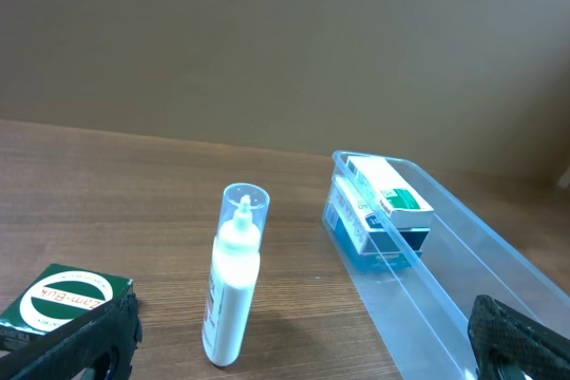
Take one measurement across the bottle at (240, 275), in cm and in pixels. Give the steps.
Real size ≈ 3.0 cm
Endpoints: (210, 271), (257, 278)
Size in the image = √((257 − 210)² + (278 − 271)²) = 48 px
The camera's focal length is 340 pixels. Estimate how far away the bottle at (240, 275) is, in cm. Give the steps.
Distance = focal length × real size ÷ size in the image = 340 × 3.0 ÷ 48 = 21.2 cm
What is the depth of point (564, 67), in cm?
73.3
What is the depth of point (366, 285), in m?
0.352
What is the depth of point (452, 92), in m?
0.689
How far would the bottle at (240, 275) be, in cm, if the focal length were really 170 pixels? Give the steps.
Distance = focal length × real size ÷ size in the image = 170 × 3.0 ÷ 48 = 10.6 cm
